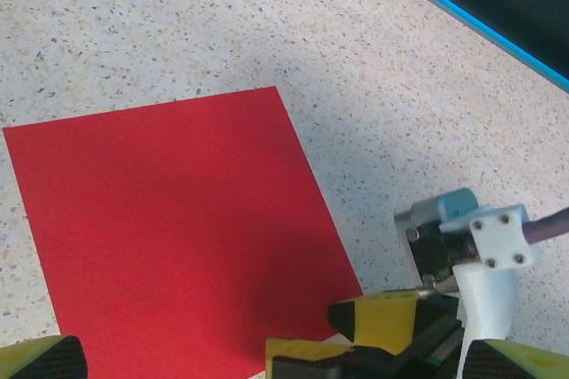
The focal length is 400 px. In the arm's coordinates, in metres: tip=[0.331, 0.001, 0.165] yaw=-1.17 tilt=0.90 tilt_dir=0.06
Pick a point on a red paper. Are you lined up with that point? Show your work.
Red paper: at (190, 248)
Spot straight below the gripper: (171, 356)
Error right in the image ~ 0.007 m
Error up in the image ~ 0.065 m
Image right, in the arm's axes = (cos(yaw), sin(yaw)) = (cos(-1.17), sin(-1.17)) = (0.390, -0.921)
Image up, in the arm's axes = (-sin(yaw), cos(yaw)) = (0.921, 0.390)
Move = error right * image right + error up * image up = 0.007 * (0.390, -0.921) + 0.065 * (0.921, 0.390) = (0.063, 0.019) m
Goal = tip + move = (0.331, 0.001) + (0.063, 0.019) = (0.394, 0.020) m
Length of the move = sqrt(0.063**2 + 0.019**2) = 0.066 m
Lined up (within 0.02 m)? 0.066 >= 0.02, so no
